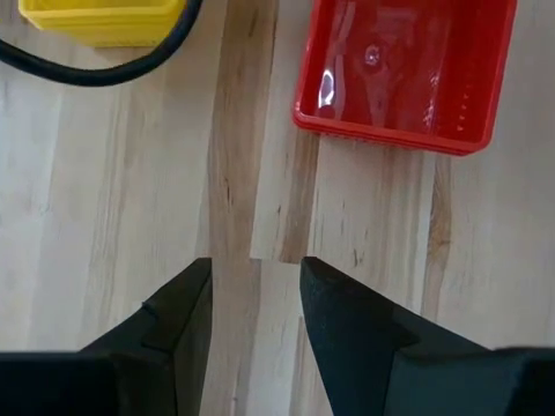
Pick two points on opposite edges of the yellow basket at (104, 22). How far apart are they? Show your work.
Actual size ≈ 10.6 cm
Opposite edges: (32, 23), (174, 23)
Size in pixels = 174 - 32 = 142 px
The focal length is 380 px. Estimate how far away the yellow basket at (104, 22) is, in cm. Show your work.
Distance = focal length × actual size / size in pixels = 380 × 10.6 / 142 = 28.4 cm
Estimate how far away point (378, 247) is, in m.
0.288
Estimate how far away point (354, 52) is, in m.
0.297
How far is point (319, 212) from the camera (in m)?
0.295
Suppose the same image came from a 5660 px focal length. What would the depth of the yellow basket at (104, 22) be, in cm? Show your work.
Distance = focal length × actual size / size in pixels = 5660 × 10.6 / 142 = 422.5 cm
